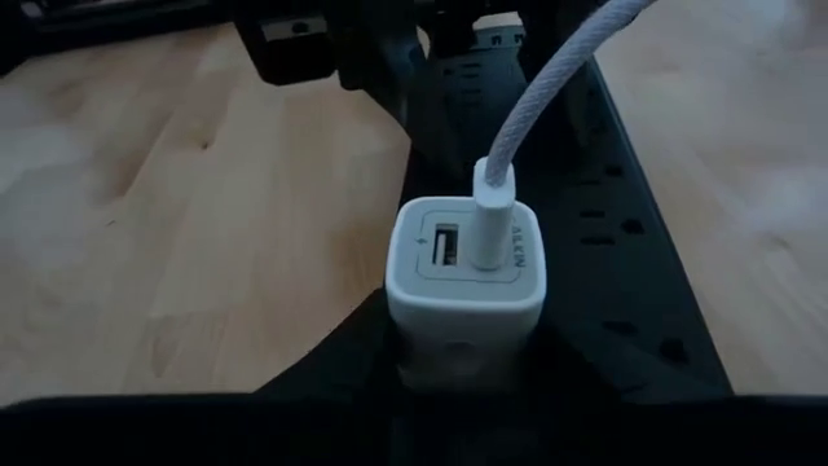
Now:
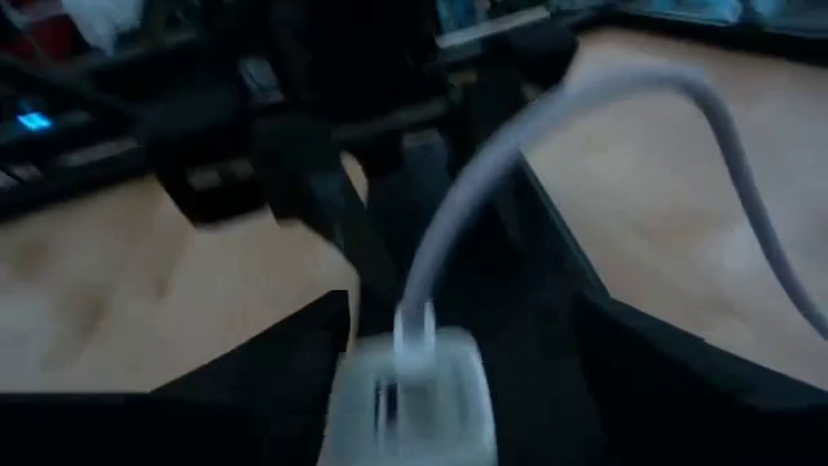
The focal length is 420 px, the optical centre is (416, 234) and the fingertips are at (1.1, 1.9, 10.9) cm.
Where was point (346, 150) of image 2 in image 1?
[418, 24]
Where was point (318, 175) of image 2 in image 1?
[392, 40]
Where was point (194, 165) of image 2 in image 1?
[269, 16]
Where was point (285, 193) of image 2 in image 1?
[356, 54]
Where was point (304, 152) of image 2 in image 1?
[383, 13]
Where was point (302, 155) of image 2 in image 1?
[380, 16]
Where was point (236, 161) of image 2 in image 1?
[310, 15]
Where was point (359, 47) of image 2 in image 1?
out of view
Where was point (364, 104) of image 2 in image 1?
out of view
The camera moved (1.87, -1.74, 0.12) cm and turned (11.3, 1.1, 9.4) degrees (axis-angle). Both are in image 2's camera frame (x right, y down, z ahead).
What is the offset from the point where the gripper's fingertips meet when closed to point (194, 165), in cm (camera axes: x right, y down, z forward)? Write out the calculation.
Same point in image 1: (269, 16)
Lens distortion: small
Corrected for the turn = (269, 16) rotated by (-11.3, -1.1, -9.4) degrees = (246, 136)
Shift in x = 246 - 194 = 52 px
Pixels from centre = 246 - 416 = -170 px
Depth = (focal length * move right - pixels from centre * move ahead) / shift = (420 * 1.87 - (-170) * 0.12) / 52 = (785.4 - (-20.4)) / 52 = 805.8 / 52 = 15.5 cm
Right of the camera = (x - centre x) * depth / focal length = (194 - 416) * 15.5 / 420 = -8.2 cm
Down from the camera = (y - centre y) * depth / focal length = (165 - 234) * 15.5 / 420 = -2.5 cm
Offset = (right, down, depth) - fingertips = (-8.2, -2.5, 15.5) - (1.1, 1.9, 10.9) = (-9.3, -4.4, 4.6) cm
Between the fingers? no
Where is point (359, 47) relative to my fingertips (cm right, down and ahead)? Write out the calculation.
Same point in image 1: out of view, so can't triangulate
Depth by eye ≈ 16.4 cm
Right of the camera = (x - centre x) * depth / focal length = (359 - 416) * 16.4 / 420 = -2.2 cm
Down from the camera = (y - centre y) * depth / focal length = (47 - 234) * 16.4 / 420 = -7.3 cm
Offset = (right, down, depth) - fingertips = (-2.2, -7.3, 16.4) - (1.1, 1.9, 10.9) = (-3.3, -9.2, 5.5) cm
Between the fingers? no
